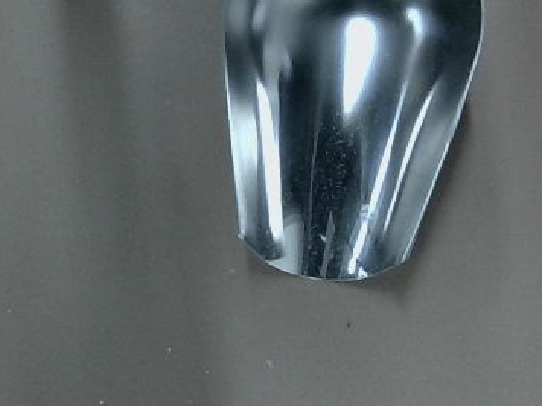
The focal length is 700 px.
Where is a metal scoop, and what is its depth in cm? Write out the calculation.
Location: (355, 17)
Edge pixels: (229, 101), (465, 101)
Apparent span = 465 − 229 = 236 px
Real span ≈ 9.4 cm
Depth = focal length × real span / apparent span = 700 × 9.4 / 236 = 27.9 cm
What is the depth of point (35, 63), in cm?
30.4
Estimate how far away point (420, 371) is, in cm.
30.2
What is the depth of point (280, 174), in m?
0.285
